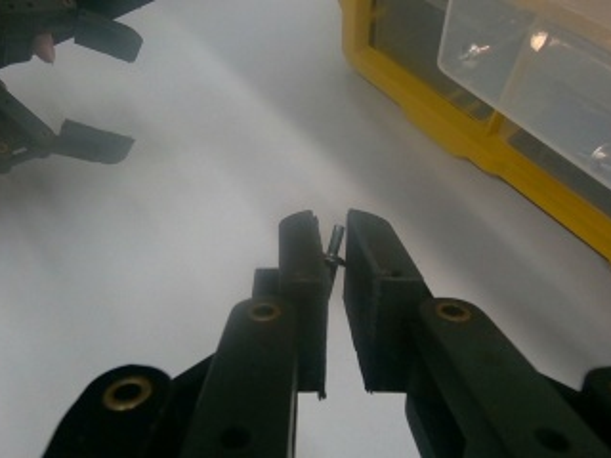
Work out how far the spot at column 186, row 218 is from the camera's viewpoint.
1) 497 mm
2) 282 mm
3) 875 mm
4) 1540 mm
2
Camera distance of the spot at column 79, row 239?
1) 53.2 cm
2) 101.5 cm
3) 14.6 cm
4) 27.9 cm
4
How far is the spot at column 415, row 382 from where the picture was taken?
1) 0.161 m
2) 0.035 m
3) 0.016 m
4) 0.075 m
4
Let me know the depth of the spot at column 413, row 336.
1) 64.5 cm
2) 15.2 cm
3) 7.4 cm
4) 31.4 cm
3
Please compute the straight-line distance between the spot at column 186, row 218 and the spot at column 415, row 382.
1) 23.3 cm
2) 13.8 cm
1
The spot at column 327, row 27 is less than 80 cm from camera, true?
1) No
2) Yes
2
